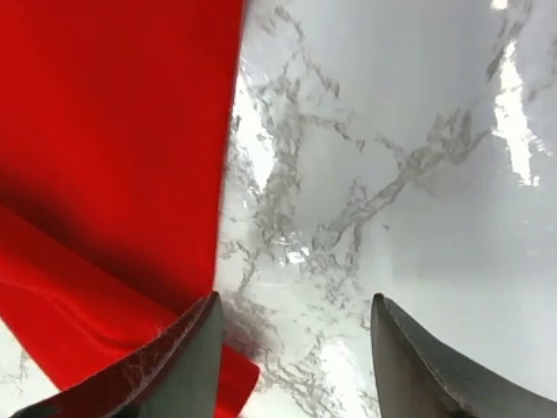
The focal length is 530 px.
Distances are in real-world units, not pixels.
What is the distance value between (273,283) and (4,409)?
0.497 feet

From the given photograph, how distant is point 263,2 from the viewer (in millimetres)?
133

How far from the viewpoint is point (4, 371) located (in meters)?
0.224

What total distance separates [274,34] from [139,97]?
4.2 centimetres

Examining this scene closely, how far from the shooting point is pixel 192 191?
0.161m

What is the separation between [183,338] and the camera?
0.360 feet

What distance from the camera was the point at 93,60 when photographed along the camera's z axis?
147 millimetres

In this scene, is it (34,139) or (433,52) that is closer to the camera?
(433,52)

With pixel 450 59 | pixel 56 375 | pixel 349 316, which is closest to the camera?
pixel 450 59

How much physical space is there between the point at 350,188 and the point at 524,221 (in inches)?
1.90

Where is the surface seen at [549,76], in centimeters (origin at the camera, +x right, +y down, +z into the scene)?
(6.5, -3.1, 12.5)

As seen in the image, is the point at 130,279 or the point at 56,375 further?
the point at 56,375

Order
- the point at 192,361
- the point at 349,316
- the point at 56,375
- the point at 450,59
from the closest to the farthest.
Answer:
the point at 192,361
the point at 450,59
the point at 349,316
the point at 56,375

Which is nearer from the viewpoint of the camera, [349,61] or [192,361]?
[192,361]

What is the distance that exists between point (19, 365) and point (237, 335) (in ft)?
0.331

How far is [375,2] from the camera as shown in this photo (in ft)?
0.417

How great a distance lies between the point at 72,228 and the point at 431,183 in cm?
11.1

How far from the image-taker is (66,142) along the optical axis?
0.160 m

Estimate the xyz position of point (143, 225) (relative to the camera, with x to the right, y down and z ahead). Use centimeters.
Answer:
(-4.2, 0.5, 16.8)

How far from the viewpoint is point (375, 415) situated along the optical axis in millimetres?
187

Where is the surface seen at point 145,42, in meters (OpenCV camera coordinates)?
(-0.035, -0.043, 0.143)

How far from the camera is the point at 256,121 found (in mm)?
148

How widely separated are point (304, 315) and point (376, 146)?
63 millimetres
